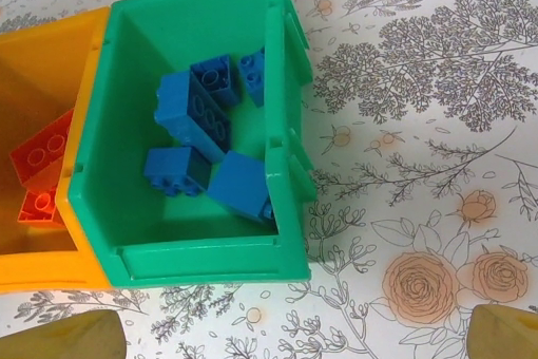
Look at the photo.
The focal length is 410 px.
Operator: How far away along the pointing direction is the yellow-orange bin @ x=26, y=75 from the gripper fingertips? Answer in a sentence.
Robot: The forward offset of the yellow-orange bin @ x=26, y=75 from the gripper's fingertips along the gripper's axis is 25.7 cm.
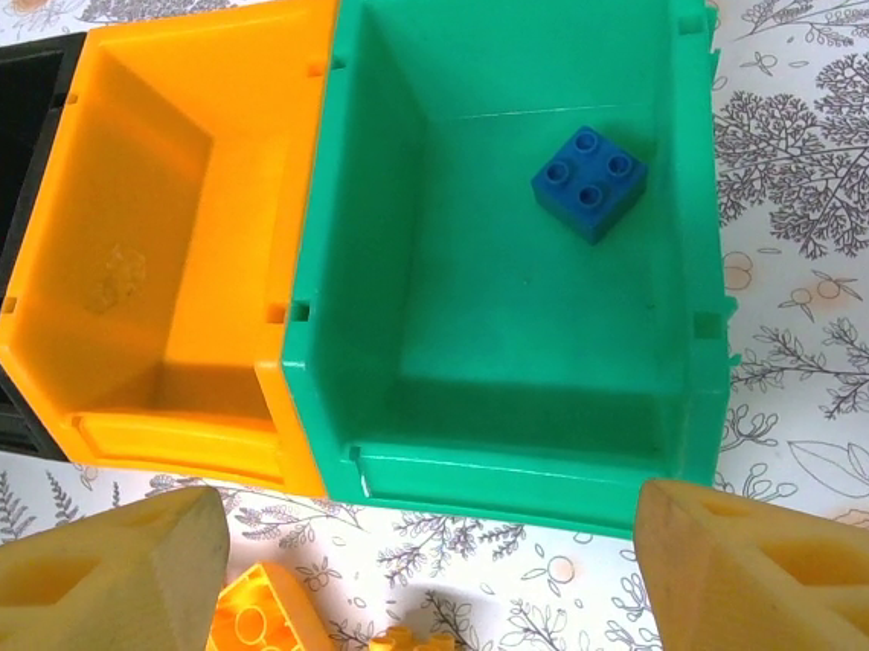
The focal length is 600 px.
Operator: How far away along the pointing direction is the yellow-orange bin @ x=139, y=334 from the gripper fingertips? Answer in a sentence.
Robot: The forward offset of the yellow-orange bin @ x=139, y=334 from the gripper's fingertips along the gripper's axis is 16.5 cm.
